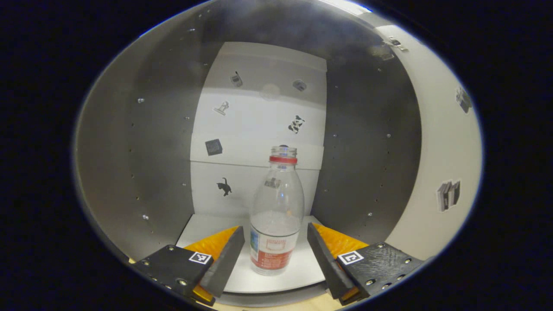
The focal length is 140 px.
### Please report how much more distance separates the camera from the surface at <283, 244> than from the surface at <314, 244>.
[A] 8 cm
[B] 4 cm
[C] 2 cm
C

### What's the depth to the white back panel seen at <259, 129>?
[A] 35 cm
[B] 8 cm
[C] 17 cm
A

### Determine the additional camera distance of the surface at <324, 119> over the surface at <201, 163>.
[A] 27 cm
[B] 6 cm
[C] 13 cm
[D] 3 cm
B

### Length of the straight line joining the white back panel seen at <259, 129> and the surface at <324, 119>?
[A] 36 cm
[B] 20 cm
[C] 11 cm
B

